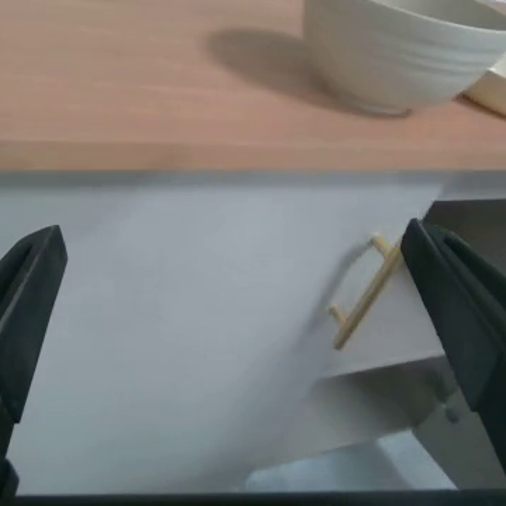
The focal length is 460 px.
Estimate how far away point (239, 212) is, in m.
0.278
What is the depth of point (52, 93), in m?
0.228
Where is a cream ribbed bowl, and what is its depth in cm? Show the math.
Location: (408, 48)
Edge pixels: (309, 56), (501, 56)
Size in the image = 501 - 309 = 192 px
Real size ~ 10.6 cm
Distance from the camera = focal length * real size / size in the image = 460 * 10.6 / 192 = 25.4 cm
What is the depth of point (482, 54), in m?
0.247
